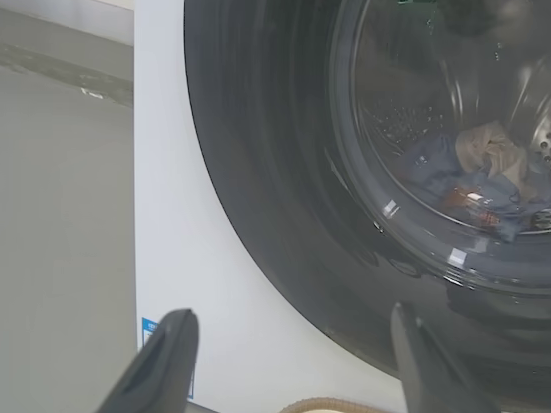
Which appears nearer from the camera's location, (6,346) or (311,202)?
(311,202)

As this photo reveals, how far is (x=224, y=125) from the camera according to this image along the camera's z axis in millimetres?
343

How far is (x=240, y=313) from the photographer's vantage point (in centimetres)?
46.4

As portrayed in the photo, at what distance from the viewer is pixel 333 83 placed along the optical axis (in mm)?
353

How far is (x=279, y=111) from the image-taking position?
0.34 m

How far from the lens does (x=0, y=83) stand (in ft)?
3.95

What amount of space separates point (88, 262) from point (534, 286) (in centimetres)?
62.8

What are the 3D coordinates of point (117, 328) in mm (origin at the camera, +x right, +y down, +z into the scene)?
(-210, 165, 659)

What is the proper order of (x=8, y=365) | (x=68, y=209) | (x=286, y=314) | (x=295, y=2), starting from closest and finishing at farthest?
(x=295, y=2) → (x=286, y=314) → (x=8, y=365) → (x=68, y=209)

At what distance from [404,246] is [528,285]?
96 millimetres

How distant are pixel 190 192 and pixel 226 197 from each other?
5.6 cm

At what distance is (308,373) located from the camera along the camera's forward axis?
0.47 meters

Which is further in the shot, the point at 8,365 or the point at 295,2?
the point at 8,365

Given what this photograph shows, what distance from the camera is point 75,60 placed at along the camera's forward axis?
1186mm

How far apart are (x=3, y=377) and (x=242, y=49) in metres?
0.49

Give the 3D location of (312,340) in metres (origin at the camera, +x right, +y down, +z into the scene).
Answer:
(0.035, 0.126, 0.449)

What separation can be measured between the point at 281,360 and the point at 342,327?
12.0cm

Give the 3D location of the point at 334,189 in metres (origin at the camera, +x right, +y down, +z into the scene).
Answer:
(0.045, -0.012, 0.363)

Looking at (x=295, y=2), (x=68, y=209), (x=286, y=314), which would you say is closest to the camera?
(x=295, y=2)

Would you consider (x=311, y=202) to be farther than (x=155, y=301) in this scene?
No

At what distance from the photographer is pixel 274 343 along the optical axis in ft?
1.53

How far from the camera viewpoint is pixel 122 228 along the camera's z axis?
820 mm

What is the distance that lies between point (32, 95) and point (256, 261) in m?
1.01
